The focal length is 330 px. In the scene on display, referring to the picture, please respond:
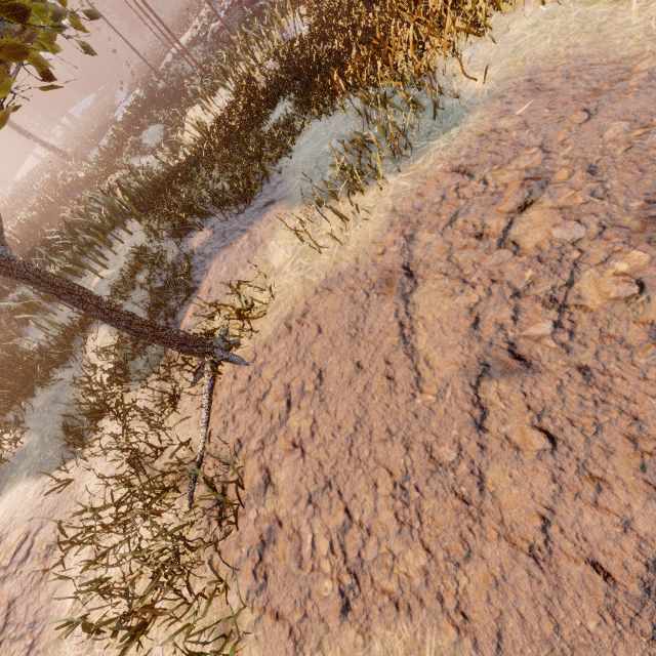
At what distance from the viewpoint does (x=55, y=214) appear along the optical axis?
23234 mm

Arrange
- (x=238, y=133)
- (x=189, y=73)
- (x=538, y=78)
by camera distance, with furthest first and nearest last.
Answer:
(x=189, y=73)
(x=238, y=133)
(x=538, y=78)

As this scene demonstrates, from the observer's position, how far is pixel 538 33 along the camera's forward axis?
361 centimetres

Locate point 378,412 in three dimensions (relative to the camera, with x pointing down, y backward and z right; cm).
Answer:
(72, -280, 43)

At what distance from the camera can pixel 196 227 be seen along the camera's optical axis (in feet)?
23.1

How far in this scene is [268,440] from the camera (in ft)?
11.0

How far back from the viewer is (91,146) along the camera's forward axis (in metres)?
39.6

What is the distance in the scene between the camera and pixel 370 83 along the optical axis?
210 inches

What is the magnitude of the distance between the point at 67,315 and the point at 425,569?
32.4 ft

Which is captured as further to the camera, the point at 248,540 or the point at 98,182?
the point at 98,182

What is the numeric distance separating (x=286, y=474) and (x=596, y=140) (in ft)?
12.8

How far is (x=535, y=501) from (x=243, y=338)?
348cm

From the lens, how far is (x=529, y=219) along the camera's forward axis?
9.02ft

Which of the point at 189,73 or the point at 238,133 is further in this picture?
the point at 189,73

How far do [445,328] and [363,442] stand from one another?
1183 millimetres

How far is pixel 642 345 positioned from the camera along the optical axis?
6.51ft

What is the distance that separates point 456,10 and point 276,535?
6673 millimetres

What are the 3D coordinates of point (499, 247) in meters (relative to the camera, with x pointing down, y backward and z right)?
(-0.69, -2.80, 1.47)

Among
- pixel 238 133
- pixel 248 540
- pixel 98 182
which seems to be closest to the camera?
pixel 248 540

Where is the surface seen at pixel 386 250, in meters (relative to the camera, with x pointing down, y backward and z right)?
(-0.84, -3.55, 0.64)

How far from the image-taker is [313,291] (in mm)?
3975

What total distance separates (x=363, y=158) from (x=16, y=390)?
28.1ft

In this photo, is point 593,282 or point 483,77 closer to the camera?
point 593,282
